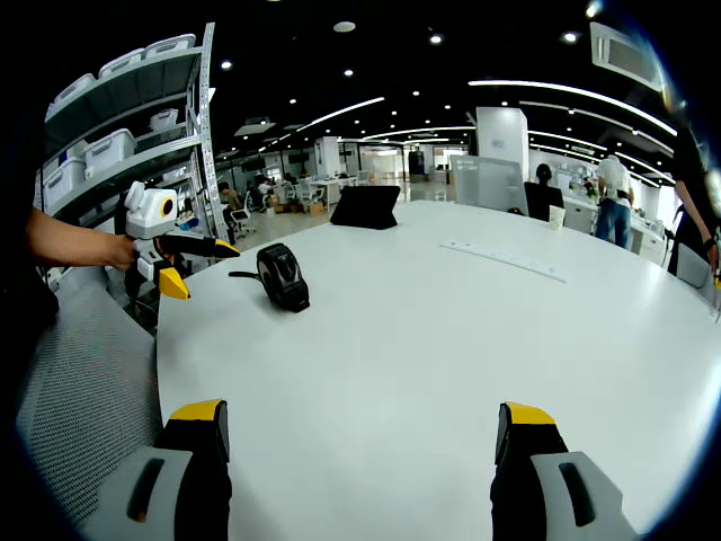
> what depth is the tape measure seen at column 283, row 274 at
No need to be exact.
About 31 cm.
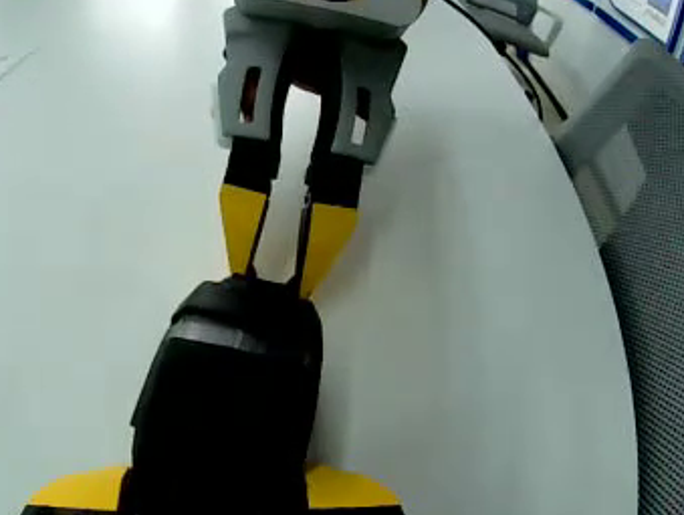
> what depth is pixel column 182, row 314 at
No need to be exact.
About 10 cm.
